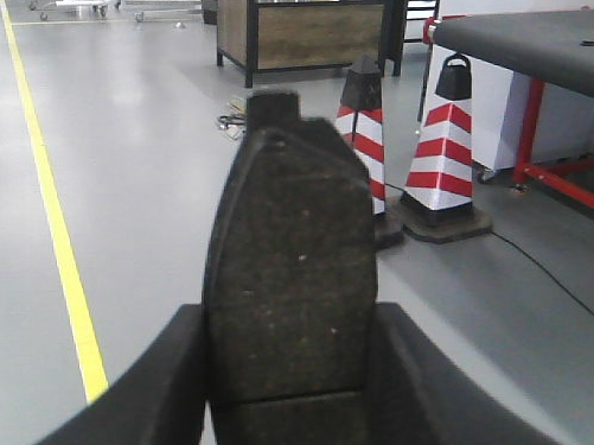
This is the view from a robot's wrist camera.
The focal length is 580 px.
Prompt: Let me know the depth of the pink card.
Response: Can't see any pink card

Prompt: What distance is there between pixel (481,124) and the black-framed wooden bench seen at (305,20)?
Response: 1.75m

